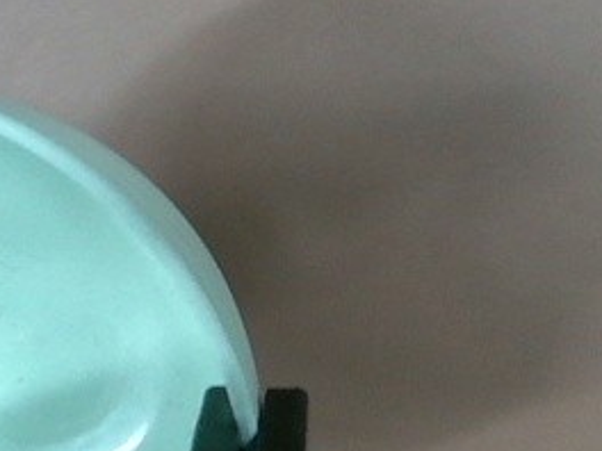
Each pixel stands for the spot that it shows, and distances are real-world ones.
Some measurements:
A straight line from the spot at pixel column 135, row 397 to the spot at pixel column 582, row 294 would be 12.4cm long.
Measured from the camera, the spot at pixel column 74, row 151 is 14.8cm away.
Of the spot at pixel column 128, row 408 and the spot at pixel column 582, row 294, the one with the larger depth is the spot at pixel column 582, row 294.
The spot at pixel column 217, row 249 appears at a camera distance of 25.7cm.
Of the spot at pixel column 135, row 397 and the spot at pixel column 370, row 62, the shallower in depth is the spot at pixel column 135, row 397.
